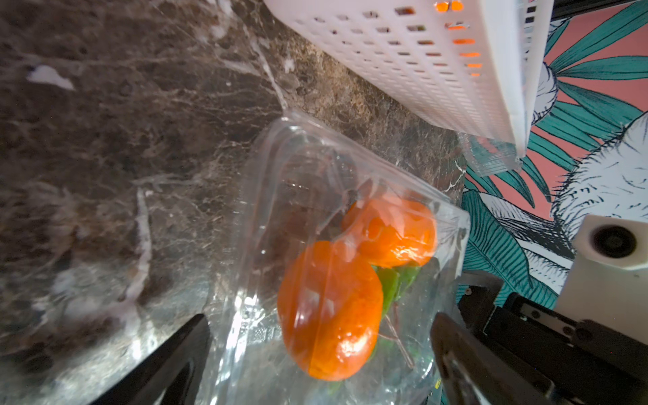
Q: Check: the white perforated basket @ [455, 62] lies to the left of the end effector? Return a boolean.
A: false
Q: Would the white perforated basket remain out ahead of the end effector after it moves 2.6 cm forward? Return a boolean.
A: true
